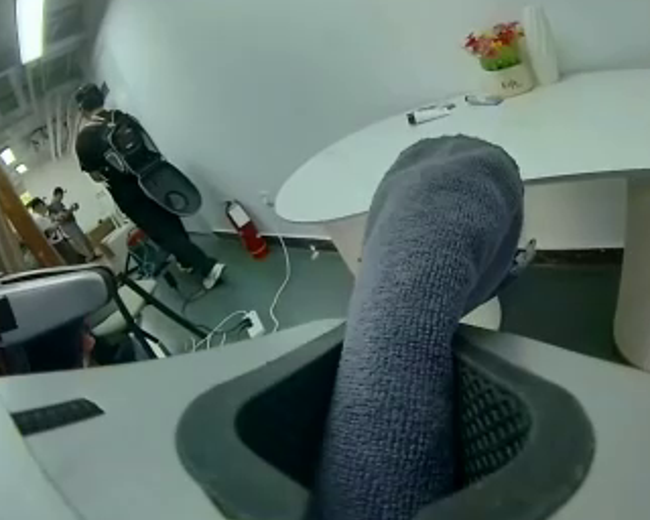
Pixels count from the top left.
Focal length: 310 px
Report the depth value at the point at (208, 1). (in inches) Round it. 44in
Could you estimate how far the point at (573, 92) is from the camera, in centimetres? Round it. 48cm
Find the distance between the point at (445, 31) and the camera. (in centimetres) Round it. 68cm
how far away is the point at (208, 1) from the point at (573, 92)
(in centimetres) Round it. 157cm
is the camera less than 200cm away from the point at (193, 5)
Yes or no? Yes
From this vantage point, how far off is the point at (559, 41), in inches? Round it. 20in
